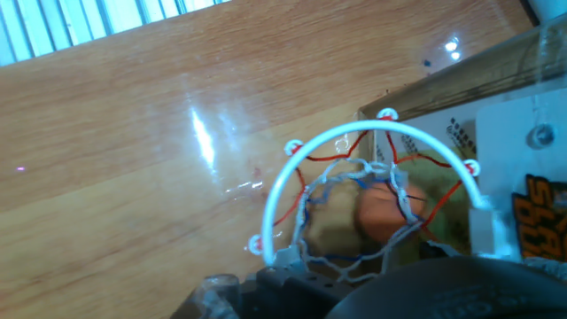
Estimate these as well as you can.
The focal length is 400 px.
**Question:** With pixel x=460, y=101 as zero, what's the depth of pixel x=111, y=299, in m? Reply in plain English.
**Answer:** Along the optical axis, pixel x=111, y=299 lies beyond pixel x=460, y=101 by 0.165 meters.

**Question:** How far off is pixel x=150, y=259 from whoever took this picture, in m? Reply in plain English.
**Answer:** The distance from the camera to pixel x=150, y=259 is 0.480 meters.

**Question:** Determine the distance from pixel x=460, y=101 to pixel x=155, y=20. Report lengths in m. Reply in plain English.
**Answer:** A straight line from pixel x=460, y=101 to pixel x=155, y=20 would be 0.368 meters long.

**Question:** How far from the camera would you say pixel x=460, y=55 is, in m? Reply in plain English.
**Answer:** In this image, the depth of pixel x=460, y=55 is roughly 0.521 meters.

**Question:** What is the true 3D distance from pixel x=248, y=85 to pixel x=150, y=259, in m? Reply in plain English.
**Answer:** Measured in 3D, the distance from pixel x=248, y=85 to pixel x=150, y=259 is 0.241 meters.

**Question:** Work out how far pixel x=155, y=20 is from the camera's viewpoint. Report lengths in m. Reply in plain English.
**Answer:** Pixel x=155, y=20 lies at roughly 0.491 meters from the camera.

**Question:** Compute the depth of pixel x=374, y=229 in camera coordinates. Report lengths in m. Reply in plain English.
**Answer:** Pixel x=374, y=229 has a depth from the camera of 0.459 meters.

